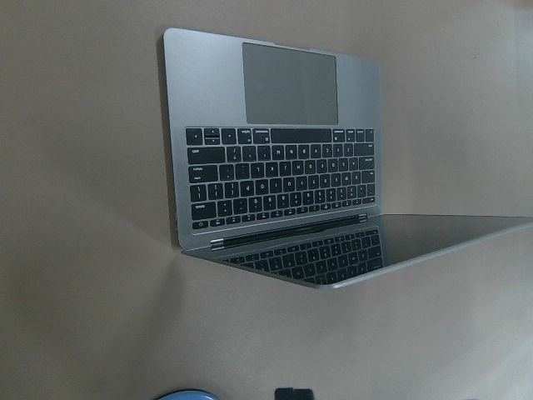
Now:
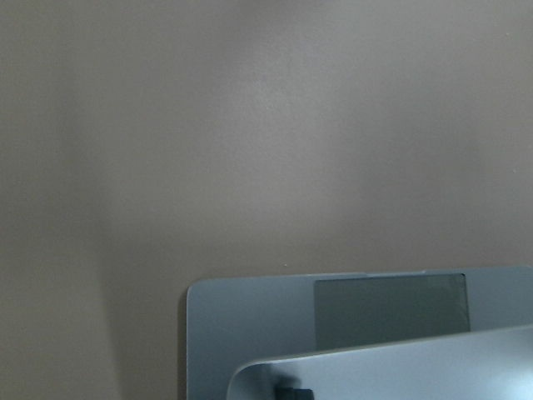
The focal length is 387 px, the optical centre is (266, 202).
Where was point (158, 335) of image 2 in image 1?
[146, 61]
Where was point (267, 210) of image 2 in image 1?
out of view
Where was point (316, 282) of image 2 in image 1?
[243, 43]
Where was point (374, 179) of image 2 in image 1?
out of view
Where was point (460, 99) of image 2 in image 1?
out of view
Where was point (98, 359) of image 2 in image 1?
[110, 70]
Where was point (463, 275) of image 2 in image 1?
[334, 57]
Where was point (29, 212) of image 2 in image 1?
out of view
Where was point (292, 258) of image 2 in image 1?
[227, 28]
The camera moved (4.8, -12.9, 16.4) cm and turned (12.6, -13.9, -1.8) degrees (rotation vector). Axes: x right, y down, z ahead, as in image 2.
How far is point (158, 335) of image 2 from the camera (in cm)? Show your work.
Match in image 1: (146, 61)
Lens distortion: small
Corrected for the turn = (146, 61) rotated by (-12.6, 13.9, 1.8) degrees = (250, 154)
Parallax in y = 154 − 335 = -181 px
Pixels from centre = 154 − 202 = -48 px
Depth = (focal length × move down − pixels from centre × move ahead) / parallax = (387 × (-12.9) − (-48) × 16.4) / (-181) = (-4992.3 − (-787.2)) / (-181) = -4205.1 / (-181) = 23.2 cm
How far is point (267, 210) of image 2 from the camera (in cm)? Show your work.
Match in image 1: out of view, so can't triangulate
Depth ≈ 26.9 cm
